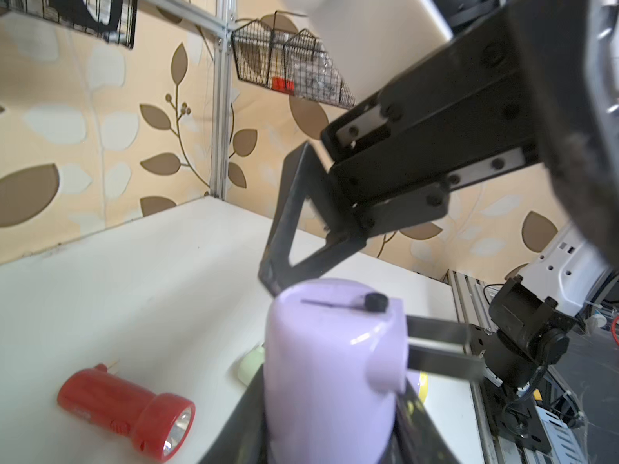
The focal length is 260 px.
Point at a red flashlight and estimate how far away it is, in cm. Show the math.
Location: (105, 399)
Endpoints: (68, 379), (185, 436)
Span in the image = sqrt((185 - 68)**2 + (436 - 379)**2) = 130 px
Physical span ~ 12.4 cm
Depth = focal length * physical span / span in the image = 260 * 12.4 / 130 = 24.8 cm
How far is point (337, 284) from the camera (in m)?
0.089
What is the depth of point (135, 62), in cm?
52.1
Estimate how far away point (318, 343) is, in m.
0.070
